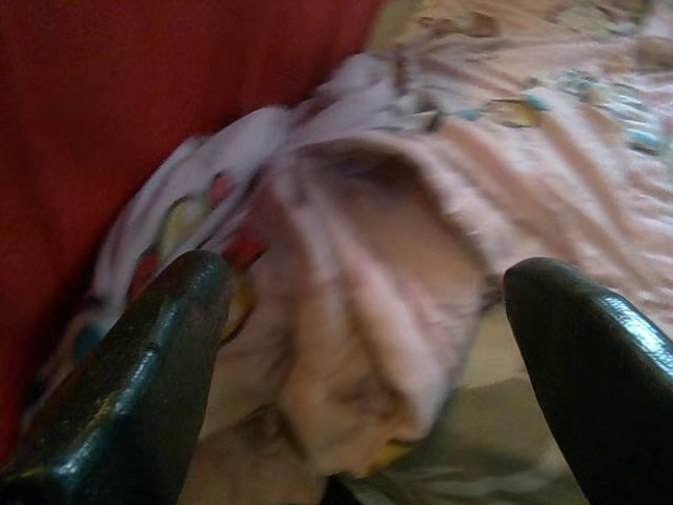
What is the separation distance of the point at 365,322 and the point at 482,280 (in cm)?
10.7

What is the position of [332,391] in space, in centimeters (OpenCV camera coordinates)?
(-0.1, 8.0, 24.0)

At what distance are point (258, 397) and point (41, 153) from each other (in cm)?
17.9

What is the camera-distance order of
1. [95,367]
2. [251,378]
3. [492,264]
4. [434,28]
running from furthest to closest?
[434,28] > [492,264] > [251,378] > [95,367]

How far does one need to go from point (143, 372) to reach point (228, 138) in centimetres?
35.4

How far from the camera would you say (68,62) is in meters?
0.21

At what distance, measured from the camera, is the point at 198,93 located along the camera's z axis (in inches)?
13.61

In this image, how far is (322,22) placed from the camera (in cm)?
47.9

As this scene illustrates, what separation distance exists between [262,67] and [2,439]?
364 millimetres

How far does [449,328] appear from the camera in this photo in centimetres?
27.3

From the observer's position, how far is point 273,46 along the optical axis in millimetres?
416

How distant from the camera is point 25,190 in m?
0.21

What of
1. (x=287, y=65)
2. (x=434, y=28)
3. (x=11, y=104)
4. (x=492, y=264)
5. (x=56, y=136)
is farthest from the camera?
(x=434, y=28)

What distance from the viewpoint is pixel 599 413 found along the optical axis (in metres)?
0.07

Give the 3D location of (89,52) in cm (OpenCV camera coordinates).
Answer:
(-12.7, -10.4, 21.7)

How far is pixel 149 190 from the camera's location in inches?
12.45

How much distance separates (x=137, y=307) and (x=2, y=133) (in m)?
0.17

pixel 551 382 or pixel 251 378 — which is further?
pixel 251 378

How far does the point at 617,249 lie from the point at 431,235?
15.7 centimetres

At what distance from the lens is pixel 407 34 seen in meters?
0.81

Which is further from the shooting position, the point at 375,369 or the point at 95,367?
the point at 375,369

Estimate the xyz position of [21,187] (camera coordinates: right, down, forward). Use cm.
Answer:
(-15.6, -3.2, 20.8)
